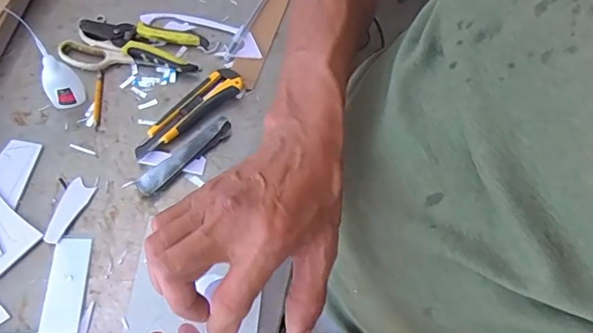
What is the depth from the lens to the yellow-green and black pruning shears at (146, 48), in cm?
63.2
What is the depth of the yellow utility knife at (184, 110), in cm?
58.7
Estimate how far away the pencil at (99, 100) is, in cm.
60.2
